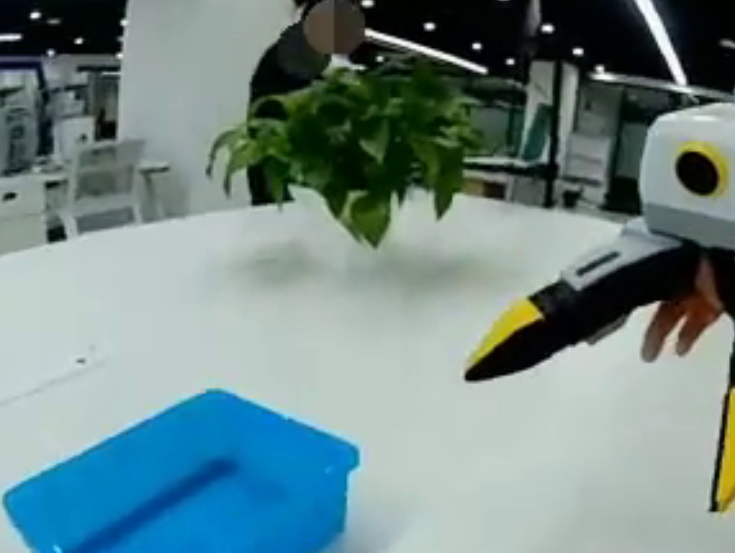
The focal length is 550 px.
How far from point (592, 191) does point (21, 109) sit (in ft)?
17.184

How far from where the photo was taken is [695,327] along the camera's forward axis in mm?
268

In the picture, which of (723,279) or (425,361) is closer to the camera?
(723,279)

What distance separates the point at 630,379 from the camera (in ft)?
1.677

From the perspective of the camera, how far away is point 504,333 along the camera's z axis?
0.255m

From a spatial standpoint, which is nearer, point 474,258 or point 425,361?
point 425,361

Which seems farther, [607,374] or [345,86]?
[345,86]

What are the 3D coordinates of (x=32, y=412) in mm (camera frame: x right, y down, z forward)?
(-286, 103, 383)

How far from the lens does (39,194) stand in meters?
2.326

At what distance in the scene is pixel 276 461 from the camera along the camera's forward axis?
321 mm

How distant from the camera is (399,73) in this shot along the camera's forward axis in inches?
31.25

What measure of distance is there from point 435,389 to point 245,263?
491 millimetres

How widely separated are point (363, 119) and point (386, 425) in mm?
441

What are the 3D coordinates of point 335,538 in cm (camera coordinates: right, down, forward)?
(-2.1, 14.8, 28.4)

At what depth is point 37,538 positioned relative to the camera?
19.3 cm

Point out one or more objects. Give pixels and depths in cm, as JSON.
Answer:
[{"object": "potted plant", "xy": [358, 147], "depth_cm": 72.8}, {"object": "blue container", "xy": [188, 505], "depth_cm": 29.8}]

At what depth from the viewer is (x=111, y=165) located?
2.666m

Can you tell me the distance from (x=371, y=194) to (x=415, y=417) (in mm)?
390
